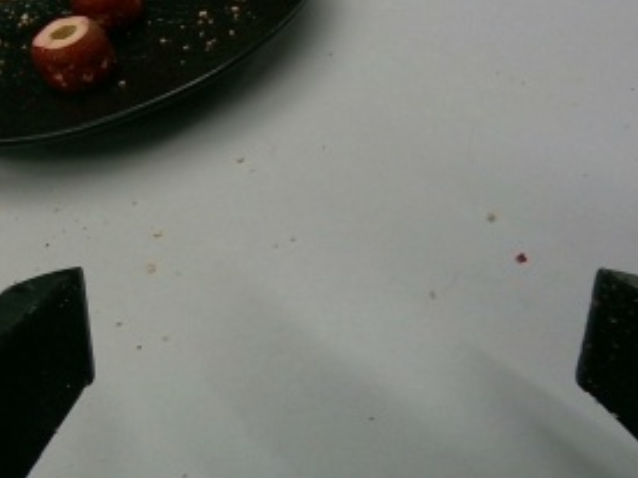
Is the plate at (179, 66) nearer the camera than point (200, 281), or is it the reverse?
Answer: It looks like point (200, 281) is nearer.
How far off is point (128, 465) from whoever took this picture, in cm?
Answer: Maybe 11.9 cm.
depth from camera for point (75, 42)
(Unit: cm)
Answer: It's about 18.4 cm away.
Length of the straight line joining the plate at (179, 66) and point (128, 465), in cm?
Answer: It comes to 14.2 cm.
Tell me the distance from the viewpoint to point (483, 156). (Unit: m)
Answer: That's 0.164 m.
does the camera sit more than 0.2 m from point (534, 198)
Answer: no
